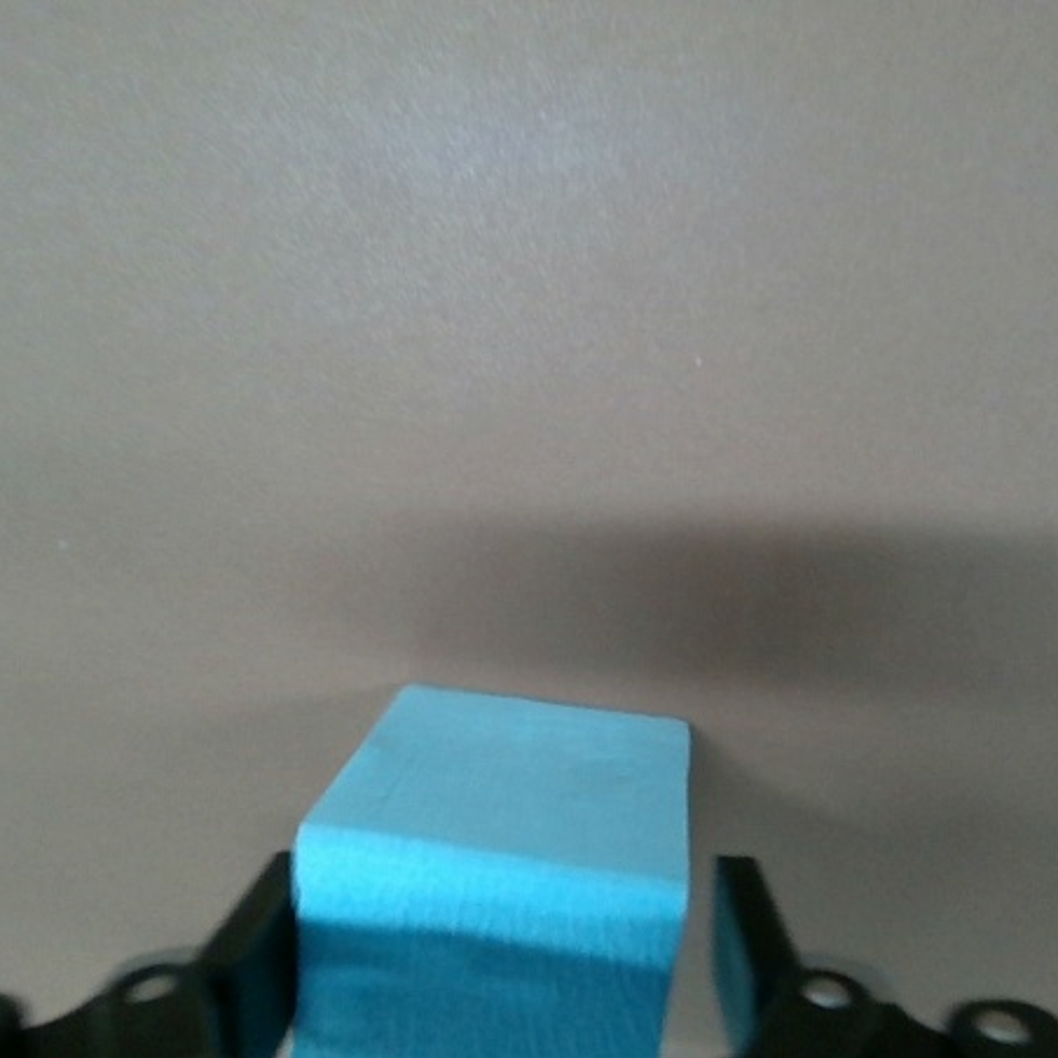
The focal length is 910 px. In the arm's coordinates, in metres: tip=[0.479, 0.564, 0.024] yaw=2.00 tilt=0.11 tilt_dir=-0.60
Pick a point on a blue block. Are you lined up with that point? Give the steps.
Blue block: pixel (490, 860)
Where the gripper would land: (521, 895)
Offset right in the picture: about 0.000 m
Offset up in the picture: about 0.021 m
Picture right, in the arm's axes = (cos(yaw), sin(yaw)) = (cos(2.00), sin(2.00)) = (-0.416, 0.909)
Picture up, in the arm's axes = (-sin(yaw), cos(yaw)) = (-0.909, -0.416)
Move = offset right * picture right + offset up * picture up = 0.000 * (-0.416, 0.909) + 0.021 * (-0.909, -0.416) = (-0.019, -0.009) m
Goal = tip + move = (0.479, 0.564) + (-0.019, -0.009) = (0.460, 0.555) m
Distance to move = sqrt((-0.019)^2 + (-0.009)^2) = 0.021 m
Lined up (within 0.02 m)? 0.021 >= 0.02, so no
